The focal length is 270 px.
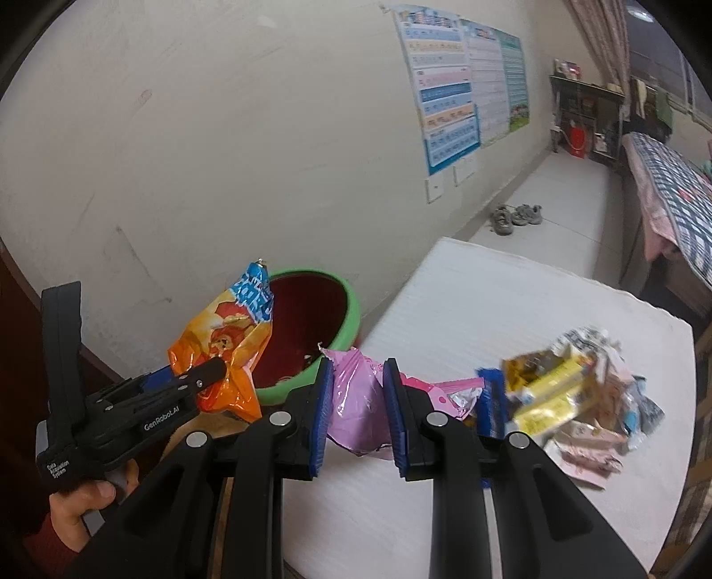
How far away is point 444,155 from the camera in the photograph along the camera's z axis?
806 millimetres

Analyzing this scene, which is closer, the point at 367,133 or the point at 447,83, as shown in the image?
the point at 367,133

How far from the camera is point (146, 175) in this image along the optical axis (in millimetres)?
325

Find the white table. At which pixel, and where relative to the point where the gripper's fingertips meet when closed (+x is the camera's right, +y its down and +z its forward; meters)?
(489, 303), offset (0.186, -0.032, 0.224)

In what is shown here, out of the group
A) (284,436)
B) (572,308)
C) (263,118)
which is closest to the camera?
(284,436)

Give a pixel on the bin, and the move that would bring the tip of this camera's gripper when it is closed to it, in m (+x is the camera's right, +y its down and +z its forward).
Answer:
(354, 311), offset (-0.004, -0.021, 0.236)

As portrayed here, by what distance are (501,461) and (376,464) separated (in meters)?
0.23

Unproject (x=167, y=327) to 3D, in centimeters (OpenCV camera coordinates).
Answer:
(-39.4, 5.6, 47.1)

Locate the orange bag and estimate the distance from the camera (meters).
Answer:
(226, 338), 0.201 meters

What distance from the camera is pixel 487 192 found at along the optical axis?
1114 millimetres

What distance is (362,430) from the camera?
0.10m

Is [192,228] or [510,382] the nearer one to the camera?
[510,382]

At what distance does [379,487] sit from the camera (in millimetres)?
235

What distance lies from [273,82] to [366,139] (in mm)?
278

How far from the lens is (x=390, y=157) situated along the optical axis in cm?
66.5

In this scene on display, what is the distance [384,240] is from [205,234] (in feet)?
1.66

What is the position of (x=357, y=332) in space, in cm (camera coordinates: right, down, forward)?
(0.1, 4.0, 35.0)

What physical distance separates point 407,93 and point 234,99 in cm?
47.8

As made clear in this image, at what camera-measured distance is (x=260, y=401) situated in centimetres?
31.7

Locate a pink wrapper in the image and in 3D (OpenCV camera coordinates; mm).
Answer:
[356,409], at (0, 46, 110)

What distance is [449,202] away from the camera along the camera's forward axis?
93.7 cm
